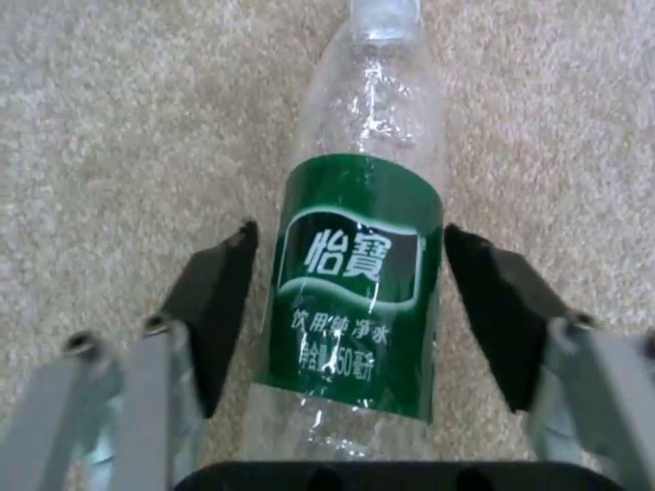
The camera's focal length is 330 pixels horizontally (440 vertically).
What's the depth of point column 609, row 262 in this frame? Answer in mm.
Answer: ~172 millimetres.
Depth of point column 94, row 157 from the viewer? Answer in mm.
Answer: ~138 millimetres.
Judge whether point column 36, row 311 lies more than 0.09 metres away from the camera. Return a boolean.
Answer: True
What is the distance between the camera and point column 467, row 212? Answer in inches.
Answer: ~6.4 inches.
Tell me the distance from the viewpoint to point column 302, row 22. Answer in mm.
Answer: ~163 millimetres.
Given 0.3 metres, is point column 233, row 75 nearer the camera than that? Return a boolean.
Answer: True
